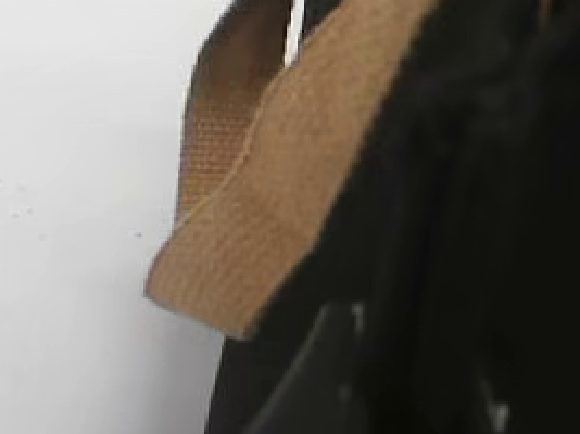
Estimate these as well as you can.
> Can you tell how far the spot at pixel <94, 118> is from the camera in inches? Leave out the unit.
16.3
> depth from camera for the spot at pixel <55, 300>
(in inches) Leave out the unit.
13.4
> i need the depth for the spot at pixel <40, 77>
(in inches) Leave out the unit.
17.2
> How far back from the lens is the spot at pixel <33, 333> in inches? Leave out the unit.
13.0
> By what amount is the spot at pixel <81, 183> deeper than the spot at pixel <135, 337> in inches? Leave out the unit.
2.2
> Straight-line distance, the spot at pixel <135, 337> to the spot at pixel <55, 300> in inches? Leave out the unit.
1.2
